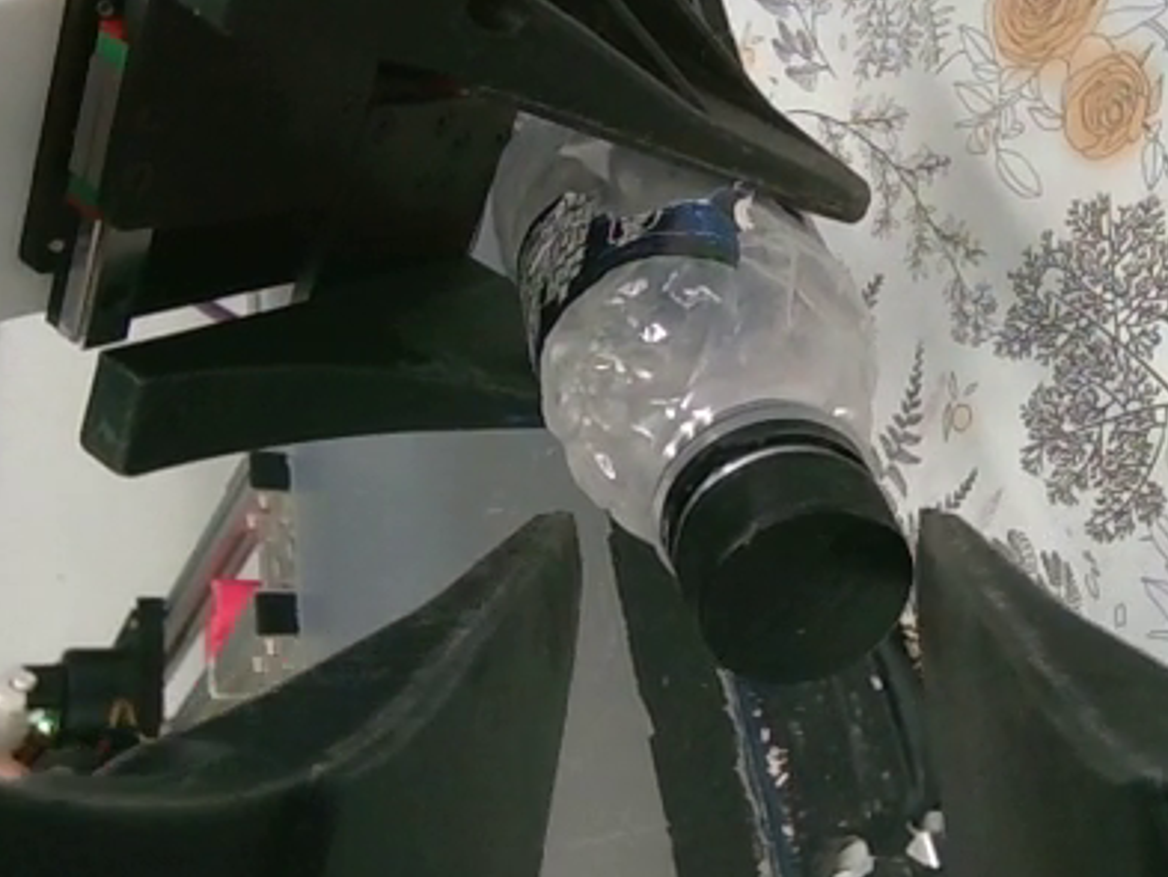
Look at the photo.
**If you put the black cap at <789, 548> next to the bottle on a table, which would be longer?**
the bottle

**To reach the black cap at <789, 548>, which vertical direction in the picture must the bottle travel?**
down

